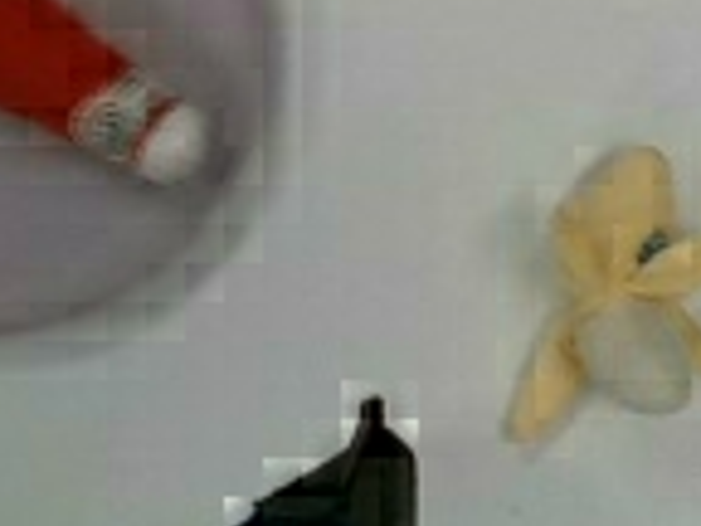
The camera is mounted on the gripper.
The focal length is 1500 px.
Along the camera's viewing axis, the spot at pixel <216, 494> is 0.619 metres out.
From where the picture was taken, the spot at pixel <172, 26> is about 0.602 metres away.
The camera is separated from the spot at pixel <99, 114> by 0.565 metres.
Measured from the camera, the spot at pixel <601, 299> is 0.580 metres away.
The distance separating the spot at pixel <172, 26> and the spot at pixel <216, 494> is roughly 0.189 metres.
Going straight from the spot at pixel <99, 114> to the spot at pixel <601, 299> covers 0.203 metres.
